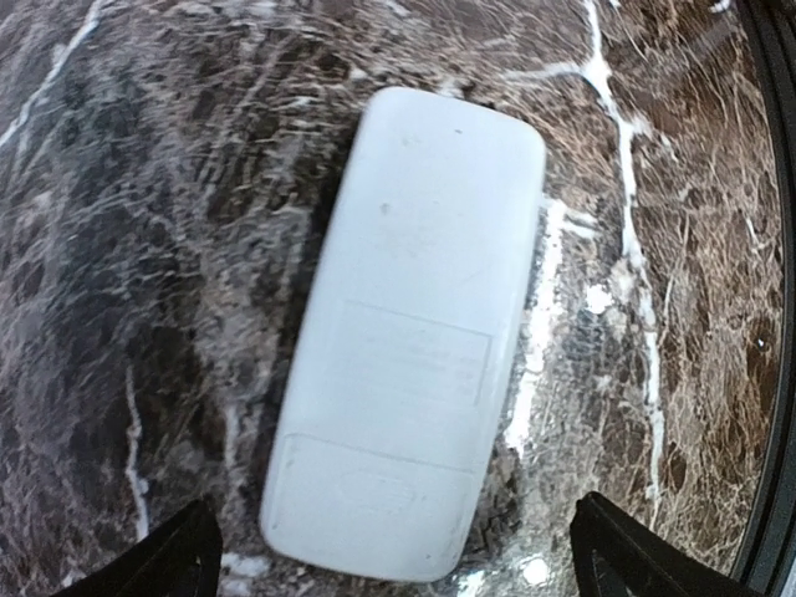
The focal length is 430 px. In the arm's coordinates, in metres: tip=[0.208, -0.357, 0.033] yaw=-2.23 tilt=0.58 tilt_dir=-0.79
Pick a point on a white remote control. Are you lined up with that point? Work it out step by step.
White remote control: at (399, 379)
Where the gripper would land: (397, 524)
Gap right in the image ≈ 0.001 m
Gap up in the image ≈ 0.036 m
Image right, in the arm's axes = (cos(yaw), sin(yaw)) = (cos(-2.23), sin(-2.23)) = (-0.612, -0.790)
Image up, in the arm's axes = (-sin(yaw), cos(yaw)) = (0.790, -0.612)
Move = gap right · image right + gap up · image up = 0.001 · (-0.612, -0.790) + 0.036 · (0.790, -0.612) = (0.028, -0.023) m
Target = tip + move = (0.208, -0.357) + (0.028, -0.023) = (0.236, -0.380) m
Distance to move = √(0.028² + (-0.023)²) = 0.036 m
Lined up (within 0.02 m)? 0.036 ≥ 0.02, so no
